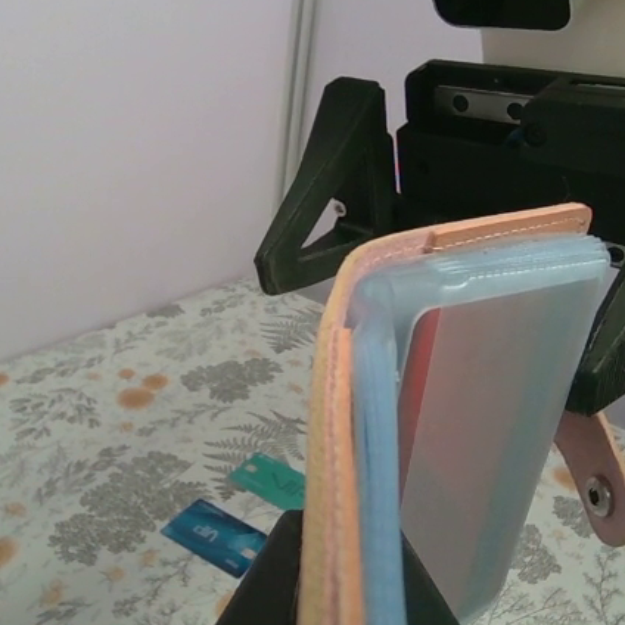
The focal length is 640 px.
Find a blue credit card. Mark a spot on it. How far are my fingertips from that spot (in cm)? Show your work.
Where the fingertips would meet: pixel (339, 546), depth ≈ 9.5 cm
Blue credit card: pixel (217, 537), depth ≈ 54.6 cm
Ahead = object depth - fingertip depth = 54.6 - 9.5 = 45.1 cm
Right of the fingertips ≈ -9.6 cm
Down from the fingertips ≈ 15.6 cm
Straight-line distance = √(ahead² + right² + down²) = √(45.1² + (-9.6)² + 15.6²) = 48.7 cm
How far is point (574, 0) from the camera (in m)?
0.172
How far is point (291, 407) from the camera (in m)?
0.738
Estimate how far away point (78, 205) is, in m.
0.760
